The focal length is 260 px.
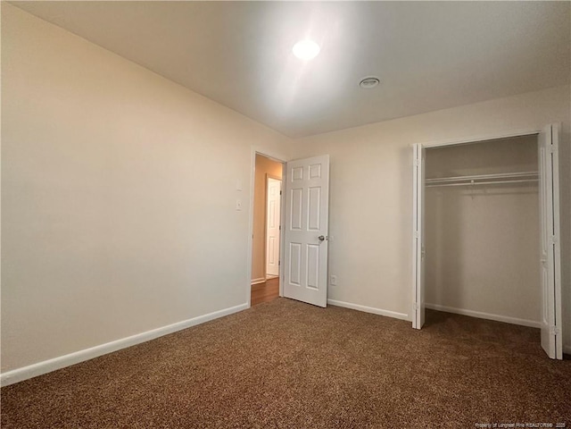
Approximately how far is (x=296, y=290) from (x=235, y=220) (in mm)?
1467

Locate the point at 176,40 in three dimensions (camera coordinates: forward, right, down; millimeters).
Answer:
(2002, -840, -1333)

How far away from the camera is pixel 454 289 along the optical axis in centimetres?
350

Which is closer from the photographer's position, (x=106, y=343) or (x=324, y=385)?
(x=324, y=385)

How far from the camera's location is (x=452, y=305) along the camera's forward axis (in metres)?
3.50

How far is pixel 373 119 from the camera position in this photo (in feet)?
11.1

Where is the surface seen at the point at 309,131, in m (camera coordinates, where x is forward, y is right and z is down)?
(3.93, 0.36, -1.25)

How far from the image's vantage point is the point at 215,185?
3064mm

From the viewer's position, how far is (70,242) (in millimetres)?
1986

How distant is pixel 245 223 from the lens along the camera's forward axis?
3.41 m

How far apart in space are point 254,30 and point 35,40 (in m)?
1.53

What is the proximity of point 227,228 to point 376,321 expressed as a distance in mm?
2107

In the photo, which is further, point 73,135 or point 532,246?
point 532,246

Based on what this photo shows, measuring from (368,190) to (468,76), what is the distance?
1592mm

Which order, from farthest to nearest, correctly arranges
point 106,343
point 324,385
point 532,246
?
point 532,246, point 106,343, point 324,385

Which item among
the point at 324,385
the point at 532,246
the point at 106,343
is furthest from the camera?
the point at 532,246

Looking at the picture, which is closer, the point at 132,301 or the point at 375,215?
the point at 132,301

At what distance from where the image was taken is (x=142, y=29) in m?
1.90

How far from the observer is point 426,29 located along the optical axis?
179cm

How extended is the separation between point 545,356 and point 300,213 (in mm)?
2923

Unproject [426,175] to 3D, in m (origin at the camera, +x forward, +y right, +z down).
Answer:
(3.70, 1.99, -0.55)

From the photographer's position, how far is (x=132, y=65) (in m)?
2.32

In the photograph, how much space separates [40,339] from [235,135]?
2628 millimetres
